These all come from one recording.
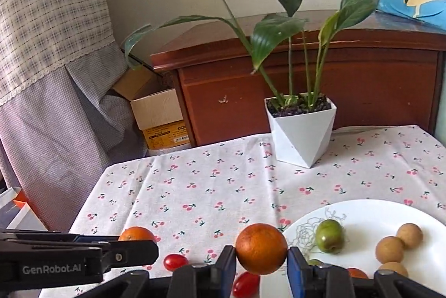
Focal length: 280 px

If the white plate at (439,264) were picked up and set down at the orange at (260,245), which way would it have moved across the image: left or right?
Left.
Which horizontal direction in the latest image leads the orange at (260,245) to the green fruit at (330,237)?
Right.
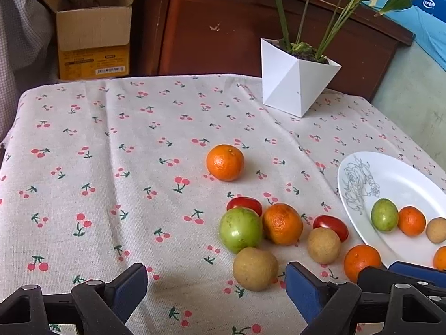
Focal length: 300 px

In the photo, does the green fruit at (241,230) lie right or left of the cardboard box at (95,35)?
Right.
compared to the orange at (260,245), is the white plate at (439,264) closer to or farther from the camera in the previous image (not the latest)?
Farther.
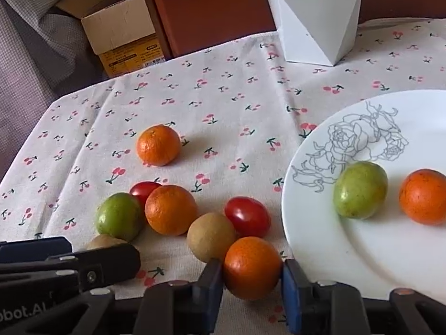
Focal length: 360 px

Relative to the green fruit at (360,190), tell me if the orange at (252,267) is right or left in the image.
Left.
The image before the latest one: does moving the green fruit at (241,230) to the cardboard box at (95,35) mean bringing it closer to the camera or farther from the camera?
Farther.
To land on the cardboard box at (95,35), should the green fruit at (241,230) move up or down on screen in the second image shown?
Up.
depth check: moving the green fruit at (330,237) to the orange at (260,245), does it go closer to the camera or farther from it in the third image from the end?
Closer.
